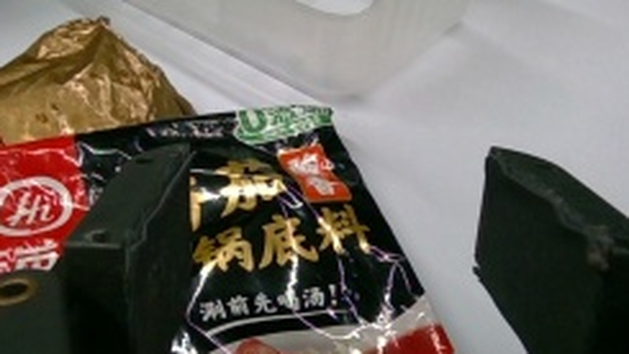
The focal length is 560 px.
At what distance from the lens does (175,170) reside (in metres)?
0.091

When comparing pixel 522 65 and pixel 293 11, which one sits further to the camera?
pixel 522 65

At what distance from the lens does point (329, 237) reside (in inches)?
6.97

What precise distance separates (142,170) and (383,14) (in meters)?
0.177

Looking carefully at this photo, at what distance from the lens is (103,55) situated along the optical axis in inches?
9.73

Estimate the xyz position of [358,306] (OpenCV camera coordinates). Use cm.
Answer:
(1.2, 3.7, 16.5)

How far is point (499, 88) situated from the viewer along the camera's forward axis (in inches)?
11.42

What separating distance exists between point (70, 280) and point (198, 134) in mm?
141

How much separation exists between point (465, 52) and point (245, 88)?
126 mm

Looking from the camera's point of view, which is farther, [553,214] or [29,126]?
[29,126]

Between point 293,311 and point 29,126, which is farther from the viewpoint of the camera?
point 29,126

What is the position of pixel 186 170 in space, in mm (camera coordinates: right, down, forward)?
(-22, -1, 95)

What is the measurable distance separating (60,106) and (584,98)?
0.248 meters

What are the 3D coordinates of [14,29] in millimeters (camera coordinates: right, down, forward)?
(-179, -88, 318)

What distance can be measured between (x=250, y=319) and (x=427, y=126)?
0.474ft

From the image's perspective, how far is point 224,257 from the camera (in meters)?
0.168

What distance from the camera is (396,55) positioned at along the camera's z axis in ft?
0.917

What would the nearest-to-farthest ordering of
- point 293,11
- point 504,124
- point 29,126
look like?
point 29,126 < point 293,11 < point 504,124

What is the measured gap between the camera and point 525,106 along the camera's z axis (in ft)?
0.915

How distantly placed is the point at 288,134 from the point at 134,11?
0.182m

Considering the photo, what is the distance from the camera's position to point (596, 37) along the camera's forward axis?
33.0 centimetres

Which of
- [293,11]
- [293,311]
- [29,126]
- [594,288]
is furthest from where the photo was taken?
[293,11]

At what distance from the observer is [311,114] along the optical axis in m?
0.219
